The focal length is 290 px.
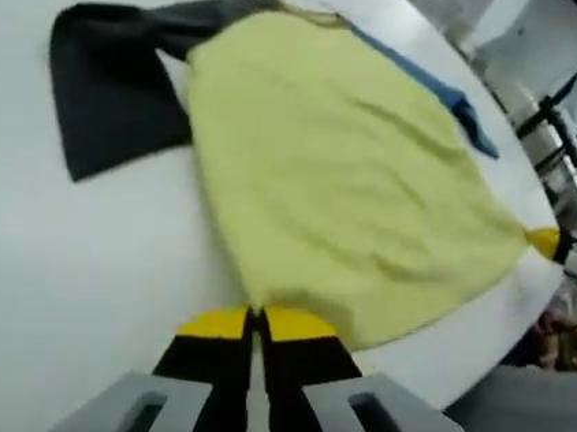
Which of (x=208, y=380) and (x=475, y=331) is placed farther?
(x=475, y=331)

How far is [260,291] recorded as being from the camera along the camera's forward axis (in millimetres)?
140

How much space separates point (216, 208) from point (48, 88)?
165mm

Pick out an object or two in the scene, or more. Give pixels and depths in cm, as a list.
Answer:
- dark grey sleeve [112,89]: 16.5 cm
- blue sleeve [458,110]: 39.1 cm

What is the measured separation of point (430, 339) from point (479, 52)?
3.76m

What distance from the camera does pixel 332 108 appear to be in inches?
9.67

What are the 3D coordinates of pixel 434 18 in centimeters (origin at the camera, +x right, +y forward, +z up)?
(134.8, 186.7, 164.4)

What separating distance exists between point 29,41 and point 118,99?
0.15 metres

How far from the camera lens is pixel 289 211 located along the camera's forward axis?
17.6cm

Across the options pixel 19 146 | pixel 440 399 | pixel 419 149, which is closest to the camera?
pixel 19 146

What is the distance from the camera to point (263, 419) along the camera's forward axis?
0.408 ft

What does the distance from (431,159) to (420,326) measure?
0.18m

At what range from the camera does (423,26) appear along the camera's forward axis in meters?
0.66

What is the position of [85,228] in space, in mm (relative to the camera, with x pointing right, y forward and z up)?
(-108, 129, -10)

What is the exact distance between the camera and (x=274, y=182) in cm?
18.0

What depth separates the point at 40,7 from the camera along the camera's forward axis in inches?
6.74

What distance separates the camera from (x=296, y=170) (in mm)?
191

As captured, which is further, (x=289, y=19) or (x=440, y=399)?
(x=289, y=19)
